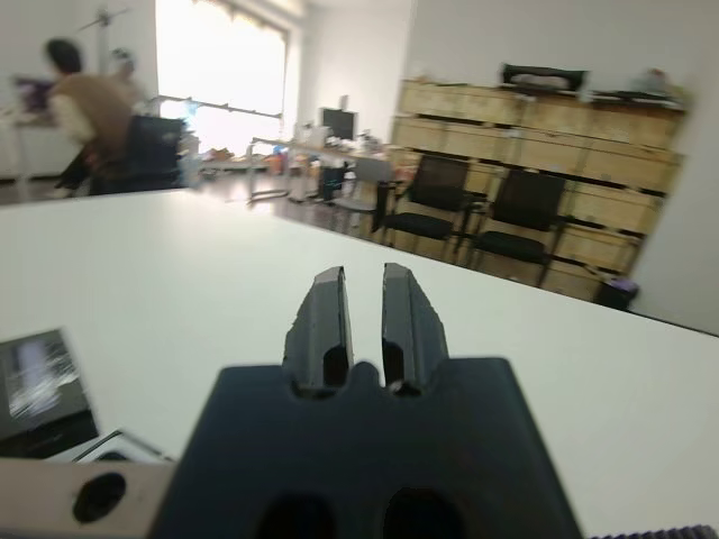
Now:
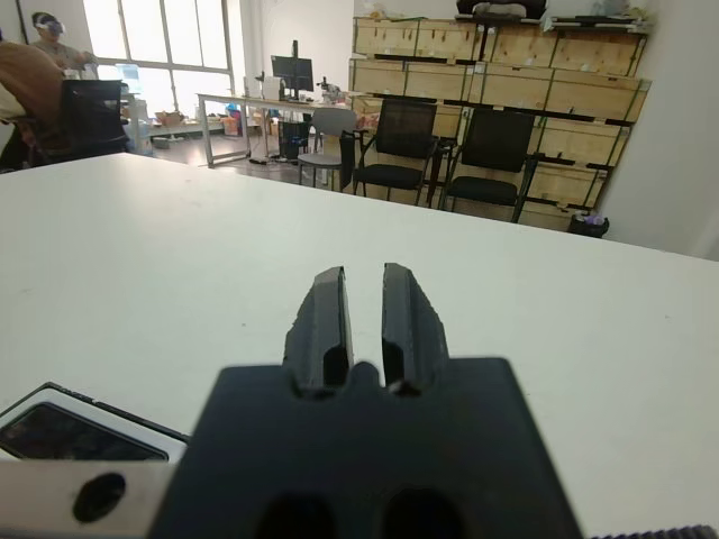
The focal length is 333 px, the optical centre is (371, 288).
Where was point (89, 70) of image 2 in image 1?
[153, 106]
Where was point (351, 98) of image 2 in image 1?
[390, 150]
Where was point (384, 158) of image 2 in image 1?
[416, 208]
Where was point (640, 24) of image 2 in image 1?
[678, 101]
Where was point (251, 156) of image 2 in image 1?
[289, 195]
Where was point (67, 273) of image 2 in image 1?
[132, 309]
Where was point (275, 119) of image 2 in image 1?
[316, 163]
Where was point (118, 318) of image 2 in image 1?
[177, 361]
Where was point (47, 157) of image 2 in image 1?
[107, 180]
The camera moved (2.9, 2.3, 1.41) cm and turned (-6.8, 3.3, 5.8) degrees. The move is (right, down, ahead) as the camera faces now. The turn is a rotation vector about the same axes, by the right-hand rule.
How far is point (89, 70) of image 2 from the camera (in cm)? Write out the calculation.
Match in image 1: (153, 106)
Lens distortion: too large to triangulate
Depth by eye ≈ 306.2 cm
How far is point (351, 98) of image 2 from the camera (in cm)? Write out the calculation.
Match in image 1: (390, 150)
Lens distortion: small
Without the rotation = (390, 150) rotated by (6.8, -3.3, -5.8) degrees = (354, 101)
Parallax in x = 354 - 351 = 3 px, too small to triangulate
Depth by eye ≈ 303.6 cm
